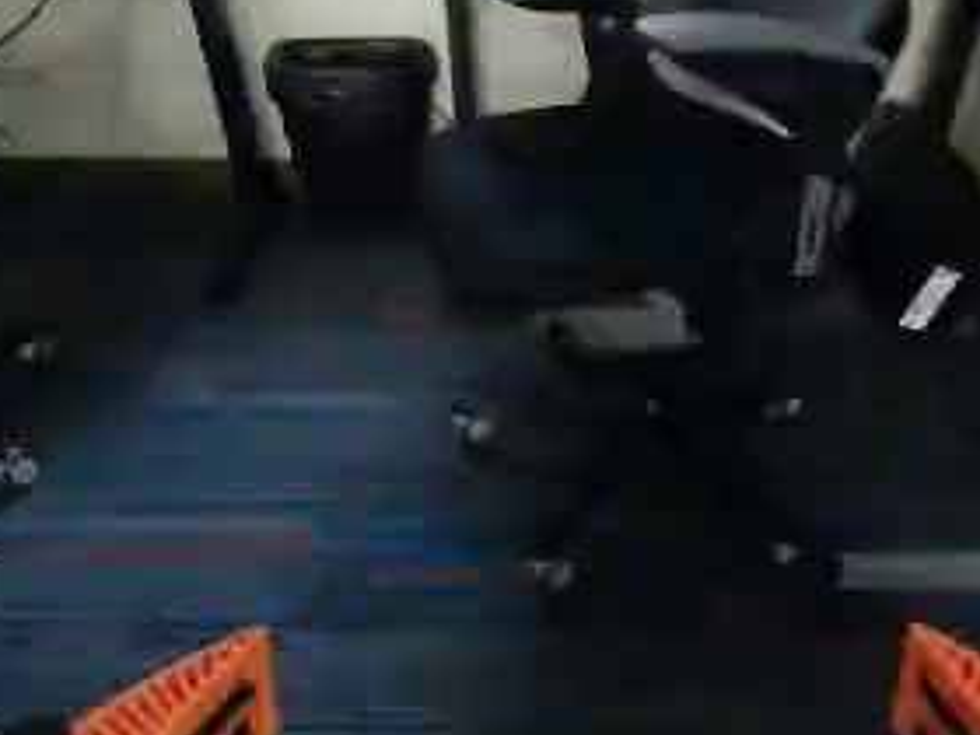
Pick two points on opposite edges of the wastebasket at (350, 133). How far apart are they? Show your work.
Real size ~ 41.7 cm
Edge pixels: (350, 40), (350, 225)
Apparent size = 225 - 40 = 185 px
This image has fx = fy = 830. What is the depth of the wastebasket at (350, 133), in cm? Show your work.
Distance from the camera = focal length * real size / apparent size = 830 * 41.7 / 185 = 187.1 cm
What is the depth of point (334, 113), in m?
1.869
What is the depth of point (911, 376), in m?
1.677
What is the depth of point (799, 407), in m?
1.567
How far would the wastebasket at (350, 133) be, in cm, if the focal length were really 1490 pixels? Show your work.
Distance from the camera = focal length * real size / apparent size = 1490 * 41.7 / 185 = 335.9 cm
